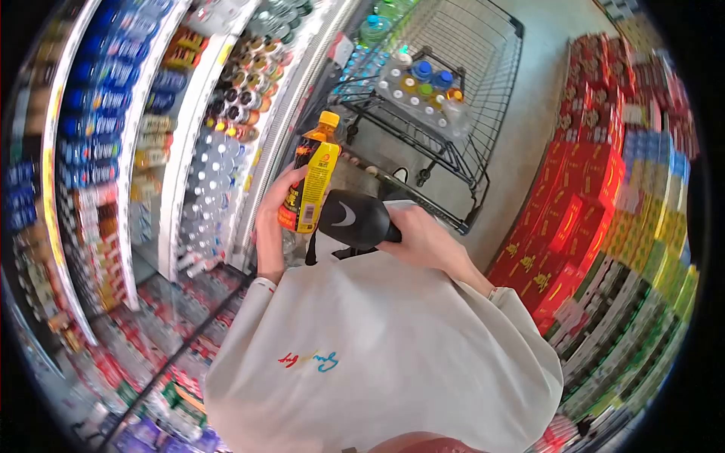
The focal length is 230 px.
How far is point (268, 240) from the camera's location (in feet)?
1.302

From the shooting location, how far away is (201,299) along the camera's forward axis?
1.161 m

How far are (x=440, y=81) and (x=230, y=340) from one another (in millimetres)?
946

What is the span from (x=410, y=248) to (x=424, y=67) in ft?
2.202

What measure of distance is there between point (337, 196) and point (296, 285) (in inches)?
6.74

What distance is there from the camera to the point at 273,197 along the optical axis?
1.200 feet

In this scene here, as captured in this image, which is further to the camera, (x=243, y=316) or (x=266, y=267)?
(x=266, y=267)

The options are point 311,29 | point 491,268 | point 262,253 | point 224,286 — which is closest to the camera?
point 262,253

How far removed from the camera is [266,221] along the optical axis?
388 millimetres

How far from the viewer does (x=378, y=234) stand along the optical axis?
293 millimetres

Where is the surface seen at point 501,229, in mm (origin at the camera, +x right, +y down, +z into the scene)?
(1049, 113, 1371)

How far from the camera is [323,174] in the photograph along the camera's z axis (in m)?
0.349

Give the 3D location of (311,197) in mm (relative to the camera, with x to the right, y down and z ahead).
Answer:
(-61, -24, 359)

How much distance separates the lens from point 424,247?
289 millimetres

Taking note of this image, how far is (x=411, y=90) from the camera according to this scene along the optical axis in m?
0.764

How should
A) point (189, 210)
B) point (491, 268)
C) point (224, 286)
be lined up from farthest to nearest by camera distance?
point (491, 268), point (224, 286), point (189, 210)

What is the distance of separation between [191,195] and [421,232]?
3.638 ft

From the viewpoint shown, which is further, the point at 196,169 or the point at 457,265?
the point at 196,169

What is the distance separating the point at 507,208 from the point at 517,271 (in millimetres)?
464

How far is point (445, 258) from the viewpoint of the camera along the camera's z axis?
29.1cm

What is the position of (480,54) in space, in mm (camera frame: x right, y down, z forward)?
(578, -710, 732)

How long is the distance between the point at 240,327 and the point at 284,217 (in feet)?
0.610

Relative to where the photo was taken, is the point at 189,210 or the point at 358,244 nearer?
the point at 358,244
